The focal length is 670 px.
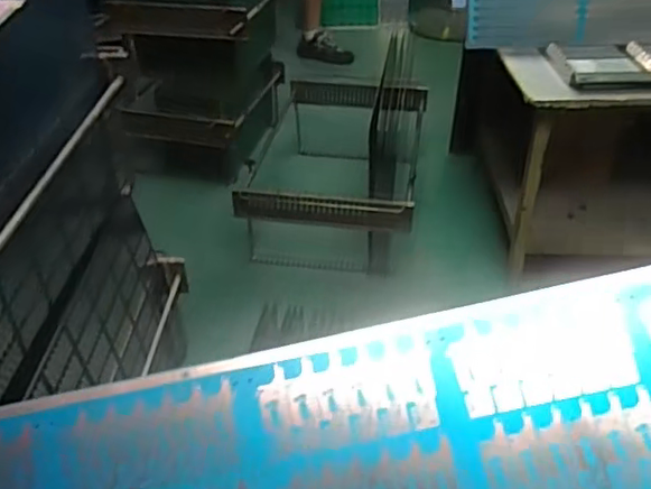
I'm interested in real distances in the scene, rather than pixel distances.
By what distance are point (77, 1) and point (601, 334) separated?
3.121ft

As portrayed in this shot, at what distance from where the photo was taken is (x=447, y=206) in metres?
1.902

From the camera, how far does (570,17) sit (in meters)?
1.382

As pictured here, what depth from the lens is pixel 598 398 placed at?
295mm

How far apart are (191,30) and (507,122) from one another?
84.1 centimetres

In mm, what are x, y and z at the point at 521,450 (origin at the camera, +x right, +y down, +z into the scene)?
(84, 88, 290)

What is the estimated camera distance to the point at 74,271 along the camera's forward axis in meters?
0.988

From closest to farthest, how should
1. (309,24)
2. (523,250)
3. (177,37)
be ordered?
1. (523,250)
2. (177,37)
3. (309,24)

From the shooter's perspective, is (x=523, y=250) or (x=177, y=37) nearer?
(x=523, y=250)

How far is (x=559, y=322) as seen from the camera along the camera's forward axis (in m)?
0.309

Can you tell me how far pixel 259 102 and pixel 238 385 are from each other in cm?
186.6

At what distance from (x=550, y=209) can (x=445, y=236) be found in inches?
21.56

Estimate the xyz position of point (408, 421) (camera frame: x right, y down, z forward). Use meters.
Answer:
(0.036, 0.078, 0.297)

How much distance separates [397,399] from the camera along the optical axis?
0.984 feet

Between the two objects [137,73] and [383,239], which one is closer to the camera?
[383,239]

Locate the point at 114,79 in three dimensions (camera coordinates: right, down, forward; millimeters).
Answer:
(-348, -273, 1113)

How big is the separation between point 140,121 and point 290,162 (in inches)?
17.71

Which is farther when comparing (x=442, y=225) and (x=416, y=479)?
(x=442, y=225)

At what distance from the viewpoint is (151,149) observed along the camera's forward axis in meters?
2.175

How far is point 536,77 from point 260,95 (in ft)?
3.408

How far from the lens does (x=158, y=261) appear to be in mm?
1294

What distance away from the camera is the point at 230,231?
1.641 metres

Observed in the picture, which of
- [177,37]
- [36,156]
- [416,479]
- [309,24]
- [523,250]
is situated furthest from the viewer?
[309,24]
